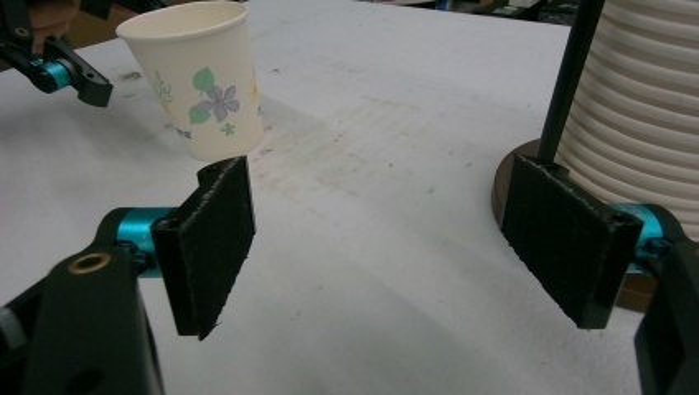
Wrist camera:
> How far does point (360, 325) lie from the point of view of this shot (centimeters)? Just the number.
13.7
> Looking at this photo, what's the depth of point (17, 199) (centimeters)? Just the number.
22.0
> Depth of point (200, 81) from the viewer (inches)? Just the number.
7.7
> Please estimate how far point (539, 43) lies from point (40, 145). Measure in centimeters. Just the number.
43.6
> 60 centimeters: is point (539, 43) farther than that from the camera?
nope
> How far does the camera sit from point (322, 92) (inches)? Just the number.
11.7
